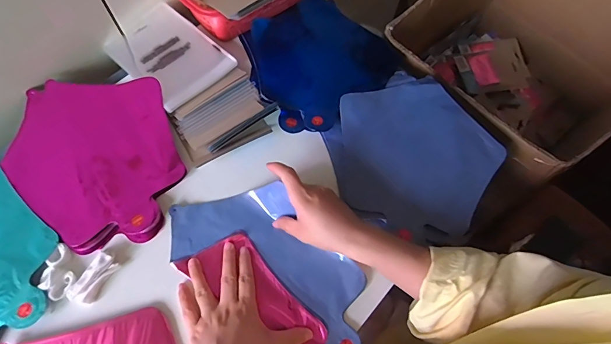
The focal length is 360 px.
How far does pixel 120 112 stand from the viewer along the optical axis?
50.9cm

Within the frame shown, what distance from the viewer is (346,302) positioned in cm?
42.8

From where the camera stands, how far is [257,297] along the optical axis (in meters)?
0.420

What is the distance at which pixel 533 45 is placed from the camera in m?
0.979

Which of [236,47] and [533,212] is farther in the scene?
[533,212]

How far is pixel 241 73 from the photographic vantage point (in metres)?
0.540

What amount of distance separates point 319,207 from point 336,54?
320 mm

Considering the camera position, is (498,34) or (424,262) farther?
(498,34)

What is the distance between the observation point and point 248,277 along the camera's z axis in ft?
1.389

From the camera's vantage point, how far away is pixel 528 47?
0.997 metres

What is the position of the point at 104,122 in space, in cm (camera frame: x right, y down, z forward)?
(-27.9, -6.9, 50.3)

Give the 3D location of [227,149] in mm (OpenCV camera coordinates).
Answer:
(-108, -31, 500)

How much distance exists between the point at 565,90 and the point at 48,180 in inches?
48.34

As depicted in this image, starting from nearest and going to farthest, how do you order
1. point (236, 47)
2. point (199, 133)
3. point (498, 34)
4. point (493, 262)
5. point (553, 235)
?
point (493, 262) < point (199, 133) < point (236, 47) < point (553, 235) < point (498, 34)

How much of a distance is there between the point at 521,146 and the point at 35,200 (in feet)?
2.272

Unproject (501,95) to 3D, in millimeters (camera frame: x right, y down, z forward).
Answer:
(506, -197, 936)

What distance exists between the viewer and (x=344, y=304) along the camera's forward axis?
428mm

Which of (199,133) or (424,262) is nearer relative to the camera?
(424,262)

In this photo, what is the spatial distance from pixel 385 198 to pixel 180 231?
0.885 feet

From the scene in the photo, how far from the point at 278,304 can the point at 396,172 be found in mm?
238

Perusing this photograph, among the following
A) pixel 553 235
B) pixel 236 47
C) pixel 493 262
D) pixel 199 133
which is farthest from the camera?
pixel 553 235

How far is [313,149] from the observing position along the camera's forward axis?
514mm

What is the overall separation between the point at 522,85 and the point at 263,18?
71.8 centimetres
